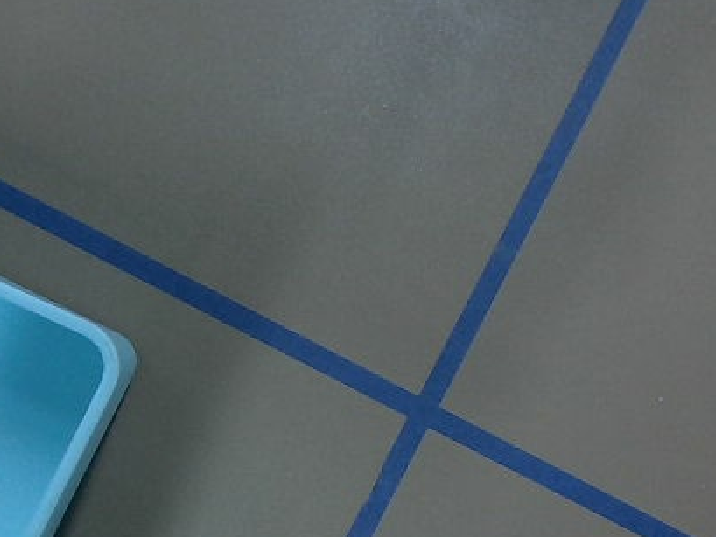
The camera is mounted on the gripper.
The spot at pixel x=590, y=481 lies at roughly 353 mm from the camera.
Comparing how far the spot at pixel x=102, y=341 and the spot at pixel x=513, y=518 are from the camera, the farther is the spot at pixel x=513, y=518.
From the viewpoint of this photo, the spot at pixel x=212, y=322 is 340 mm away.
